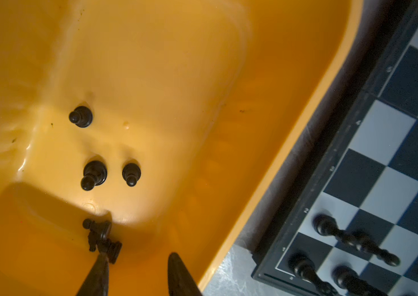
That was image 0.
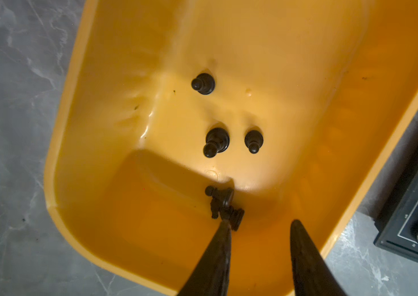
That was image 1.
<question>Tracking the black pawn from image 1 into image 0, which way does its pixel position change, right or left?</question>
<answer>left</answer>
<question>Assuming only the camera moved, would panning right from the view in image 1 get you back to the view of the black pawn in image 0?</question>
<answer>yes</answer>
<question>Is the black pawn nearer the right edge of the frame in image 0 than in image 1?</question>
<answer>no</answer>
